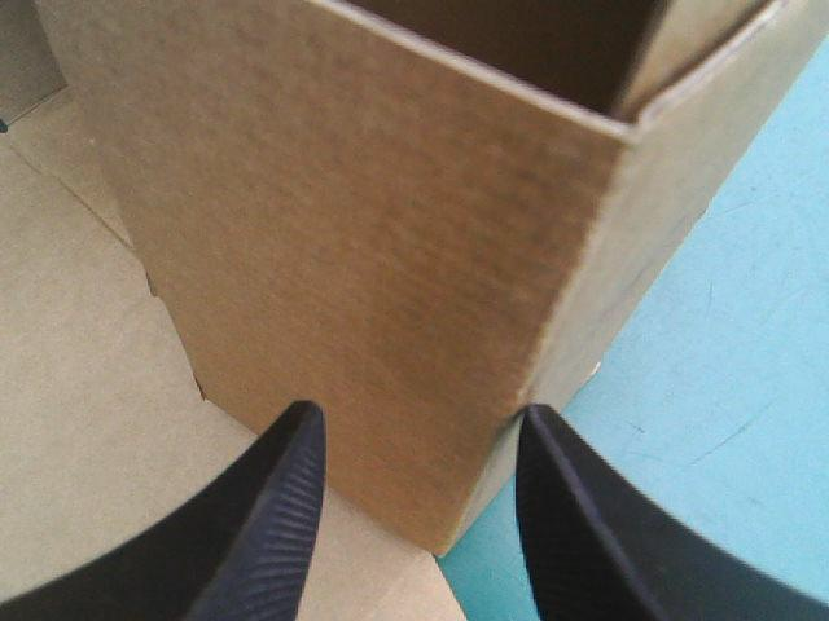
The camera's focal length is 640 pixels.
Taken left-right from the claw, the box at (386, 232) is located 5 mm left.
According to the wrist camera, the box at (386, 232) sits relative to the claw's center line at 45 mm up.
